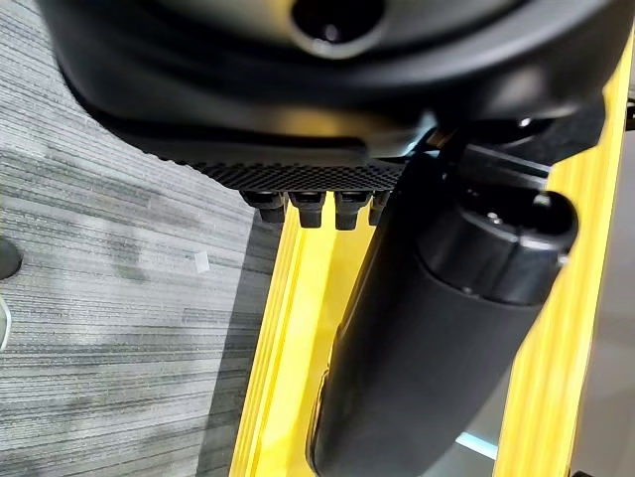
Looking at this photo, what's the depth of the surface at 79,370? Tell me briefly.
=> 48.0 cm or so.
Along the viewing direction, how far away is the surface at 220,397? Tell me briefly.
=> About 66.7 cm.
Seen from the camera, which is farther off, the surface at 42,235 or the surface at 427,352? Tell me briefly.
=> The surface at 42,235 is deeper.
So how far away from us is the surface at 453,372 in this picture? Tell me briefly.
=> Close to 7.6 cm.
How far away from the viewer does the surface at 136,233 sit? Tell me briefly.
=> Roughly 51.5 cm.
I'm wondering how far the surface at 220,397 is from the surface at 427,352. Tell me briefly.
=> Close to 71.3 cm.
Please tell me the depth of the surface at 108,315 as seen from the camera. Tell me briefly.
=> Approximately 50.0 cm.
